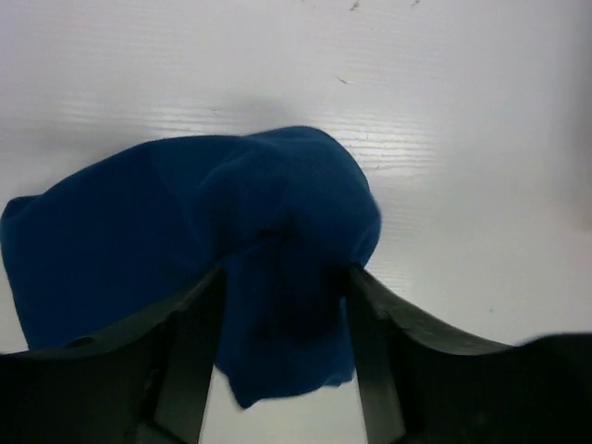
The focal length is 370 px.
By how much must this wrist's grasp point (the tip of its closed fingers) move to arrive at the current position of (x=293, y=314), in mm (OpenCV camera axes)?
(4, 18, 0)

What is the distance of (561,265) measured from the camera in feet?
1.02

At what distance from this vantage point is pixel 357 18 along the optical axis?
0.844 ft

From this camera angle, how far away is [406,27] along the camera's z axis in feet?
0.86

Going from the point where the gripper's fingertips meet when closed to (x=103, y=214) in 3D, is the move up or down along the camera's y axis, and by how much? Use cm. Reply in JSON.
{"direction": "up", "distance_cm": 2.6}

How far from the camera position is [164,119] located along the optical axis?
10.08 inches

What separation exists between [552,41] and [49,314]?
0.42 m

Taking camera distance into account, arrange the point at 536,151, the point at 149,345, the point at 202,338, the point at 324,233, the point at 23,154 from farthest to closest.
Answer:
the point at 536,151, the point at 23,154, the point at 324,233, the point at 202,338, the point at 149,345

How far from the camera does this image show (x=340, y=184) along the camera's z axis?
0.543 feet

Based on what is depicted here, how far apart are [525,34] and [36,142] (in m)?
0.36

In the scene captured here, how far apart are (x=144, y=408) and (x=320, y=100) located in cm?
23.6

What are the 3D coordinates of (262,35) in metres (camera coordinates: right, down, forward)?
(-0.025, -0.131, 0.253)

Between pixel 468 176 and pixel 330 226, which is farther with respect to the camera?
pixel 468 176

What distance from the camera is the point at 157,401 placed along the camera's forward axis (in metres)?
0.08

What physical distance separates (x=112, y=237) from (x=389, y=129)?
0.21 m

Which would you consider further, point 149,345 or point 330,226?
point 330,226

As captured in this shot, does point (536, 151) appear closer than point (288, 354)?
No

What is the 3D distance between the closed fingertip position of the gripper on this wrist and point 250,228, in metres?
0.02

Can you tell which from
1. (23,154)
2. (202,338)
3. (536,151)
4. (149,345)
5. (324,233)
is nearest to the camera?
(149,345)

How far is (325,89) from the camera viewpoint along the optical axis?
26.4 cm

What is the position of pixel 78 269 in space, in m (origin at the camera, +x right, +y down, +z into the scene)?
(-0.148, 0.030, 0.244)

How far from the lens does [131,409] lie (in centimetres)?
6.7

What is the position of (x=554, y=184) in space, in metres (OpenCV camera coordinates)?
(0.211, -0.033, 0.297)

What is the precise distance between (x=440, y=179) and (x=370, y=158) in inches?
2.35

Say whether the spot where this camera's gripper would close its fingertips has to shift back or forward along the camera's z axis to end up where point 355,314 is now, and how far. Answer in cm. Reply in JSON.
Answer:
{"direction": "back", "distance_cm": 2.1}

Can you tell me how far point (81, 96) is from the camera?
0.812 ft

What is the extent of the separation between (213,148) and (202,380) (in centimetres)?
15.9
